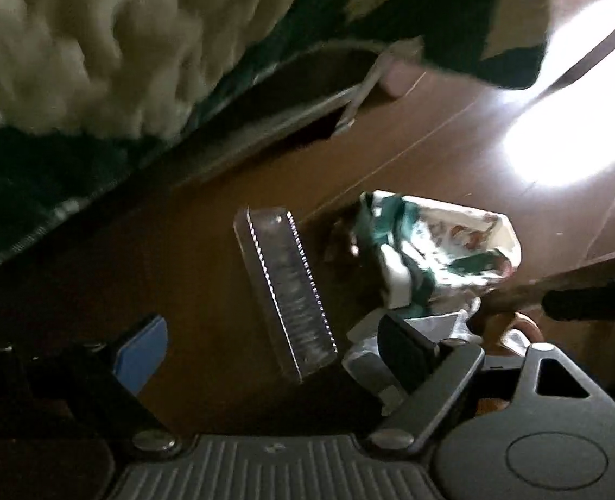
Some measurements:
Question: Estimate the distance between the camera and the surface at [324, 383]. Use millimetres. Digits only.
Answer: 408

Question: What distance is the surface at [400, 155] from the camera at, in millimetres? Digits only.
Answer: 478

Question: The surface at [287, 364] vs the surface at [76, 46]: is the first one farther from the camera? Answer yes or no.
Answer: yes

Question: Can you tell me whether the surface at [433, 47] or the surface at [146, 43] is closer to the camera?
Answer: surface at [146, 43]

